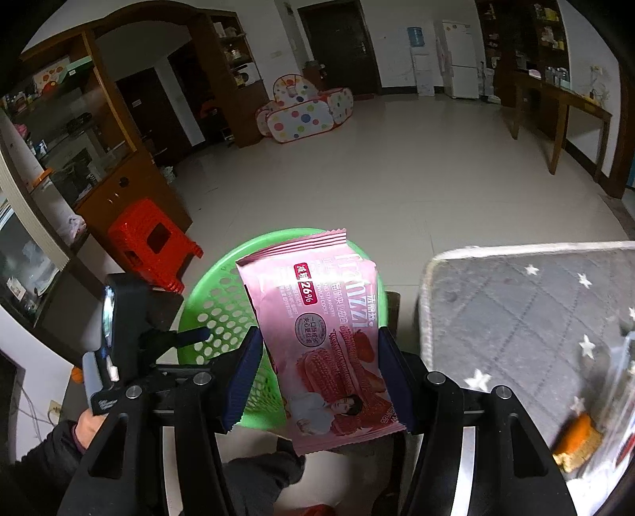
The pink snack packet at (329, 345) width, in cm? 6.0
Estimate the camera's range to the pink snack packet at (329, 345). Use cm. 11.9
